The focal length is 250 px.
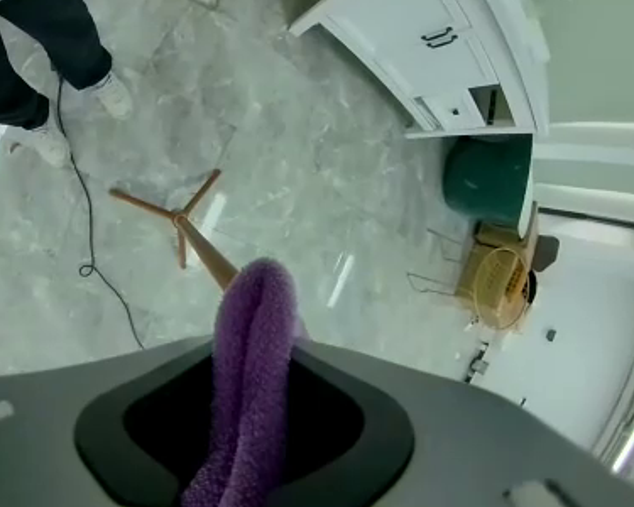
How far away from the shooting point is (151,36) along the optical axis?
56.7 centimetres

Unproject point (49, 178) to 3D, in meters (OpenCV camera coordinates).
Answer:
(-0.824, -0.211, 0.505)

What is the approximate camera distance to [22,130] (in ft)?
1.185

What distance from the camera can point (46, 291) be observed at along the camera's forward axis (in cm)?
57.4

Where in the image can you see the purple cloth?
(239, 448)

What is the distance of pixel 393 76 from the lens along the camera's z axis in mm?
1020

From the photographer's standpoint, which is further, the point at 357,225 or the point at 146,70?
the point at 357,225

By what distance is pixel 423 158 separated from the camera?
5.347ft

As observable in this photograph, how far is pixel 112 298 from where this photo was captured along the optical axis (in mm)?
728

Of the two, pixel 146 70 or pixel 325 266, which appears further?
pixel 325 266

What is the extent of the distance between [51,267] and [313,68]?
1.335 meters

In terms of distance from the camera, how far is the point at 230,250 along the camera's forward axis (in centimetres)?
98.4

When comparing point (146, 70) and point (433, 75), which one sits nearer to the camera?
point (146, 70)

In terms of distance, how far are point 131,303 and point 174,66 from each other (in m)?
0.891

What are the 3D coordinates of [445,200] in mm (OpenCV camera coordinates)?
(980, -372, 1901)

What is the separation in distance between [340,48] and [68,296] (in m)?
1.601

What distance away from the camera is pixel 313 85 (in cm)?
101.5

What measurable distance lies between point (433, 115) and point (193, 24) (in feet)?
3.885
